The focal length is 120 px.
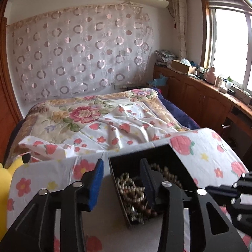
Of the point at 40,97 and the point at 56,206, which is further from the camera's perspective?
the point at 40,97

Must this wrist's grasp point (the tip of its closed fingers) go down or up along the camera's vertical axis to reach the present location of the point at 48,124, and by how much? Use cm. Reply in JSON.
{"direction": "up", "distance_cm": 6.2}

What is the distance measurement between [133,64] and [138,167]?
1.944 m

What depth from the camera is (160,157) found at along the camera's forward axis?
9.56 inches

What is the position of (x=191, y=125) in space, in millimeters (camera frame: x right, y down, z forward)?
(528, -6, 858)

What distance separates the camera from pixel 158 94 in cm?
127.8

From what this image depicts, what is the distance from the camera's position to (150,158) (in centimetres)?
23.5

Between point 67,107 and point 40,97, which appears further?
point 40,97

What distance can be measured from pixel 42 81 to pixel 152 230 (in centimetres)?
206.8

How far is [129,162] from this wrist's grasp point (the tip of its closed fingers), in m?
0.099

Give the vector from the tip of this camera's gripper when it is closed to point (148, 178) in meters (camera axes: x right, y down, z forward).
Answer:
(0.023, 0.000, -0.041)

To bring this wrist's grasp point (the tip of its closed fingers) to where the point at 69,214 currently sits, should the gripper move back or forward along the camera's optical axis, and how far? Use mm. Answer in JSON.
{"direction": "back", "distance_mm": 84}

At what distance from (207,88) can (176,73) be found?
1.927 feet

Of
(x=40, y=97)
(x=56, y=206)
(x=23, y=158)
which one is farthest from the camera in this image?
(x=40, y=97)

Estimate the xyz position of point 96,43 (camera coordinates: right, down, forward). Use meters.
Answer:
(-0.426, -1.250, 1.440)

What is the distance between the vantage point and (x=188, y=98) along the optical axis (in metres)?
1.463

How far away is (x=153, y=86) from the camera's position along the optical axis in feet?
5.654

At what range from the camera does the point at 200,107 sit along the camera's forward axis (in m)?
1.297

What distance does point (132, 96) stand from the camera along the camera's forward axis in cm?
121.5

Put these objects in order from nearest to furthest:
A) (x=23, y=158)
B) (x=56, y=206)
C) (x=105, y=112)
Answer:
(x=56, y=206) < (x=23, y=158) < (x=105, y=112)

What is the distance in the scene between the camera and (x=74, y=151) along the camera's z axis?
590mm

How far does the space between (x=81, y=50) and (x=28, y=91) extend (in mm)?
1075

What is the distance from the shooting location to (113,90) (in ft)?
6.657

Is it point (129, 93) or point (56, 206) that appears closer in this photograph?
point (56, 206)

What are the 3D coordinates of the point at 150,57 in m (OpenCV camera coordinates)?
(0.447, -1.228, 1.851)

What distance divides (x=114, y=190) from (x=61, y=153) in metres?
0.405

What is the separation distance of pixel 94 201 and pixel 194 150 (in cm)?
31.8
